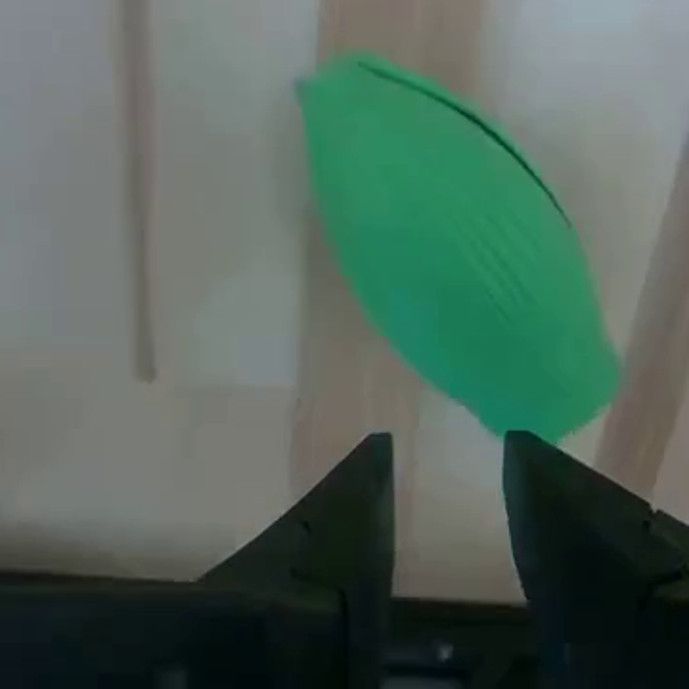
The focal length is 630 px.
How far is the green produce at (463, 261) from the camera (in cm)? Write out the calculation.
Physical size ≈ 8.9 cm
Opposite edges: (330, 61), (575, 429)
Apparent size = √((575 - 330)² + (429 - 61)²) = 442 px
Depth = focal length · physical size / apparent size = 630 · 8.9 / 442 = 12.7 cm
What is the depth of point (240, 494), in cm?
18.6
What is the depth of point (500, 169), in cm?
12.1
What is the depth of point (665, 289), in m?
0.163
